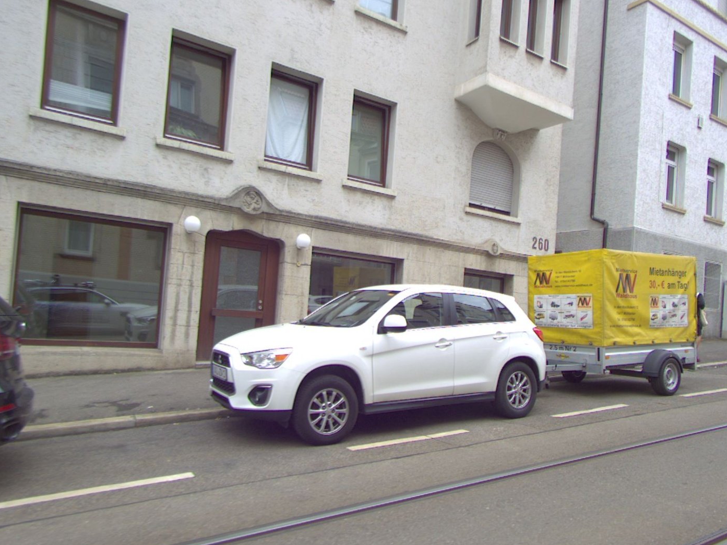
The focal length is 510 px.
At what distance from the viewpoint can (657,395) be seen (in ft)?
25.1

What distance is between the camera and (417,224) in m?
10.7

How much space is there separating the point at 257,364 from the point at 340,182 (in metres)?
5.44

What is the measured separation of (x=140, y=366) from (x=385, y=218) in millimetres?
5209

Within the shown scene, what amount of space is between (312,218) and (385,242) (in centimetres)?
171

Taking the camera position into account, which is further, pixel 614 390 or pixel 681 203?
pixel 681 203

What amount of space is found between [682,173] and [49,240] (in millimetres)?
17608

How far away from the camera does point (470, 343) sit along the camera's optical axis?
237 inches

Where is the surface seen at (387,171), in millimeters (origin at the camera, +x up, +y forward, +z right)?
(1944, 10417, 465)

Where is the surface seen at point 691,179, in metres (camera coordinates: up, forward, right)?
(2.79, 16.59, 10.23)

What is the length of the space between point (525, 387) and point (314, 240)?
4.53 meters

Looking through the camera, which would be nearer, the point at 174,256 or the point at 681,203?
the point at 174,256

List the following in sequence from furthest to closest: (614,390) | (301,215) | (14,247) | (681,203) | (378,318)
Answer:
(681,203) → (301,215) → (614,390) → (14,247) → (378,318)

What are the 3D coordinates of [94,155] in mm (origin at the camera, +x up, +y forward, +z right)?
(1653, 7426, -3941)

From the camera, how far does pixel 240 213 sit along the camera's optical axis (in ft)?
28.2

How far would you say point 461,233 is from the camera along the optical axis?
11373 mm

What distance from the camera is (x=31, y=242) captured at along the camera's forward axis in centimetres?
1033

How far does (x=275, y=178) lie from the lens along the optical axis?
9.00 metres

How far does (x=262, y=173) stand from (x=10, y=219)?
3.76 meters

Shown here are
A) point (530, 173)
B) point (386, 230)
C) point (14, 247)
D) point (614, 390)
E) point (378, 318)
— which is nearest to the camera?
point (378, 318)

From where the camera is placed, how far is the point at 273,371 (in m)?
4.76

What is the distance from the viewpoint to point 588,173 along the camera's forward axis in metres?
16.1
